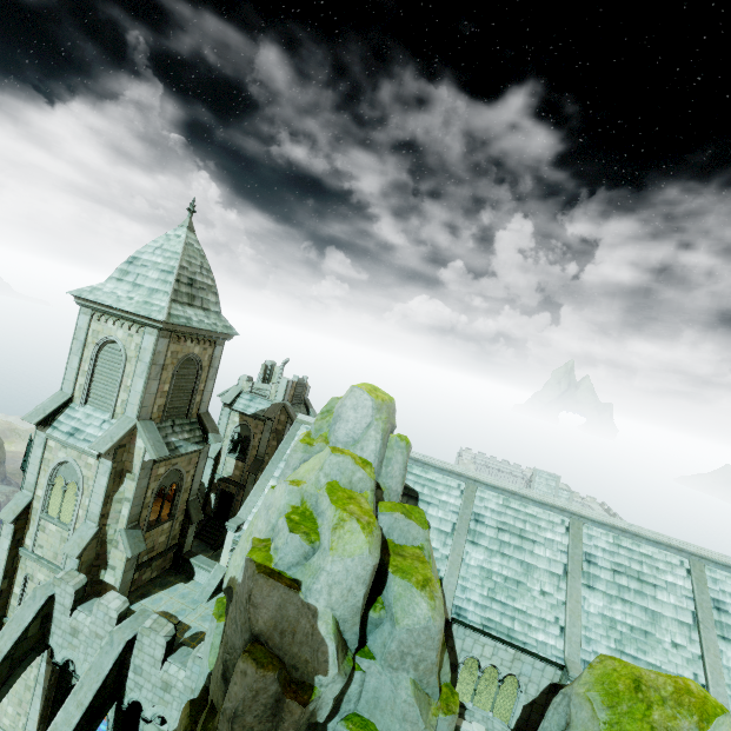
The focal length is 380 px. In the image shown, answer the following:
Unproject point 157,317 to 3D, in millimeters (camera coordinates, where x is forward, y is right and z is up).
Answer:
(17181, -9449, 2144)

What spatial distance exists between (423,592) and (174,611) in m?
14.9

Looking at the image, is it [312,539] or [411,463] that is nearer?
[312,539]

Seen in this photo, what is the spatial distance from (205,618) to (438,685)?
1320 cm

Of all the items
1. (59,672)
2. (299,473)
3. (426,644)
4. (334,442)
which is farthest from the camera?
(59,672)

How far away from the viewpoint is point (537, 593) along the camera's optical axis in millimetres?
19151

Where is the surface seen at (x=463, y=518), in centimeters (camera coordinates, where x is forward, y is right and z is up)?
(2150, 561, -885)

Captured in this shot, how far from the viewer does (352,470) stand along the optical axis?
1226 centimetres

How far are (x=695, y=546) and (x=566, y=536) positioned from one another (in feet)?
21.8

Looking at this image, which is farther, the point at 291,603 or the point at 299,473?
the point at 299,473

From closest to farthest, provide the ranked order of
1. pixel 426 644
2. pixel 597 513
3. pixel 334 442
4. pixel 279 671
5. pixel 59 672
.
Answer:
pixel 279 671 < pixel 426 644 < pixel 334 442 < pixel 59 672 < pixel 597 513

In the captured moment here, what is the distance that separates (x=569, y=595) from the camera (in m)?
18.9

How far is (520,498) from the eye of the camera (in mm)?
22185

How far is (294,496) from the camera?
39.2 feet

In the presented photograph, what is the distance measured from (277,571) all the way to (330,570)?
1.61 m

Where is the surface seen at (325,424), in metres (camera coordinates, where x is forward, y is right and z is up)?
(15.91, -1.70, -2.53)

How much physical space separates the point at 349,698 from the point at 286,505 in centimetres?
548

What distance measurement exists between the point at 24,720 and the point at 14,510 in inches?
402

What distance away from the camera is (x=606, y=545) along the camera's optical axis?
2050 cm

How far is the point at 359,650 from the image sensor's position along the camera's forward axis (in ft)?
35.4

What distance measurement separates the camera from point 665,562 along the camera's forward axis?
65.3 feet

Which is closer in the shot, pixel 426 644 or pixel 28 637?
pixel 426 644

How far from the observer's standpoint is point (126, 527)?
1767cm
